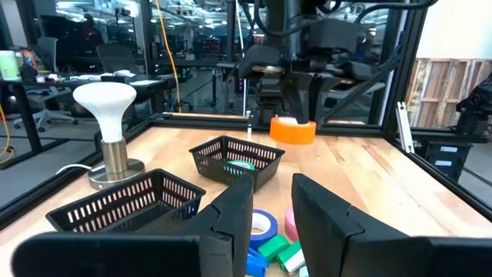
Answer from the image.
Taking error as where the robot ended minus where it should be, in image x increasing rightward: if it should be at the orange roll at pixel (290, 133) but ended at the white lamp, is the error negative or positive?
negative

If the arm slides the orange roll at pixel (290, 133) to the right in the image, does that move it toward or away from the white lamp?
away from

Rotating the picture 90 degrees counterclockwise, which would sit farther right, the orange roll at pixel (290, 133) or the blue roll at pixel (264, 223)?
the blue roll

